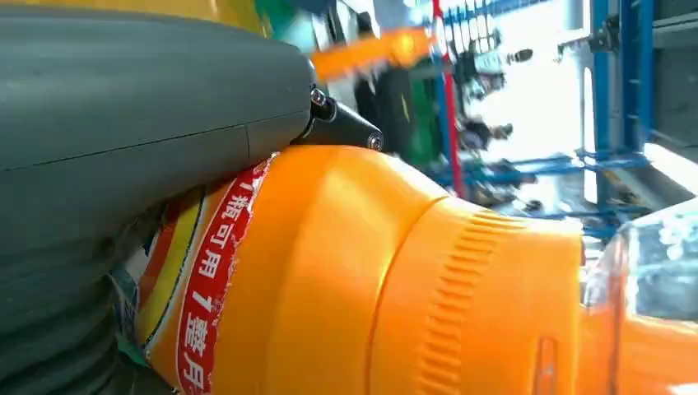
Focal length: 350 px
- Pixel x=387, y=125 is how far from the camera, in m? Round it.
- 0.98 m.
